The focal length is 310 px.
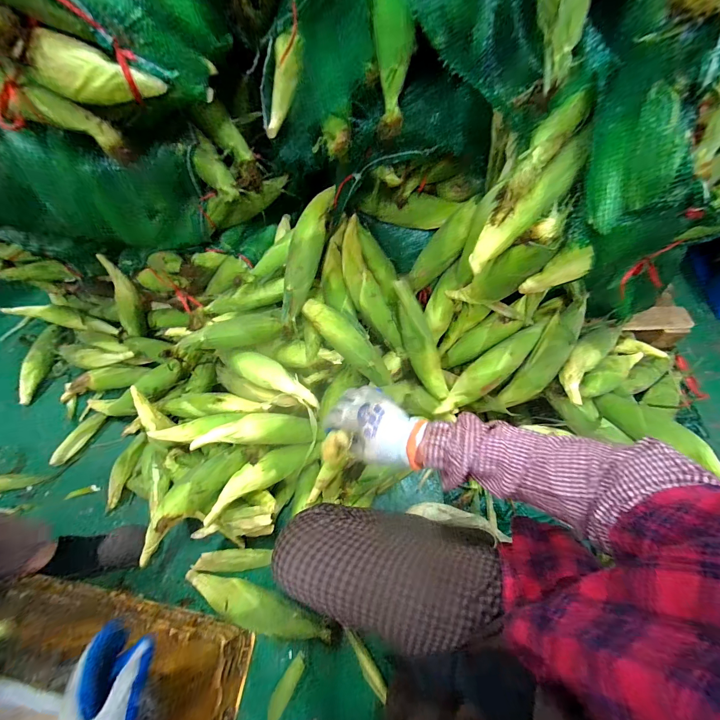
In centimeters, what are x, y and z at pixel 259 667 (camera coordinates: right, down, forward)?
(-21.7, 66.3, 67.5)

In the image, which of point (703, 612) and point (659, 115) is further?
point (659, 115)

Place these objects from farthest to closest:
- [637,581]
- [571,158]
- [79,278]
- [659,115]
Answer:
[79,278], [571,158], [659,115], [637,581]

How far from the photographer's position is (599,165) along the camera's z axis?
395 mm

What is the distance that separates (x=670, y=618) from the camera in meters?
0.178

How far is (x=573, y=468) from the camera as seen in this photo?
327 mm

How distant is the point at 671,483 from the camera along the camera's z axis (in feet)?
0.860

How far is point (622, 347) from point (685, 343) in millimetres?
367

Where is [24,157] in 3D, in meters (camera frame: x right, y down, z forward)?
(-0.732, -0.443, 0.682)

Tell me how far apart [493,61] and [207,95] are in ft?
1.609

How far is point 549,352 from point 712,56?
20.14 inches

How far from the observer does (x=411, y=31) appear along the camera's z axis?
454mm

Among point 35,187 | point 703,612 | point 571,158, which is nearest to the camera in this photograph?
point 703,612

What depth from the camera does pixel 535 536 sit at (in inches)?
18.08

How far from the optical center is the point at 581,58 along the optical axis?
37.7 cm

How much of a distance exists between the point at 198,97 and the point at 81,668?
0.819 m

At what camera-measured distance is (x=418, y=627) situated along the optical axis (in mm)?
398

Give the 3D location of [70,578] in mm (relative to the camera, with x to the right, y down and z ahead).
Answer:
(-746, 562, 805)

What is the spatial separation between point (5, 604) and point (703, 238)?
63.16 inches

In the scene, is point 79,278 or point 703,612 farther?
point 79,278

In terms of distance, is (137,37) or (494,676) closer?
(494,676)

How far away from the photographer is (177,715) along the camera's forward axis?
1.605 ft

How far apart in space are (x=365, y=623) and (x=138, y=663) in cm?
25.9
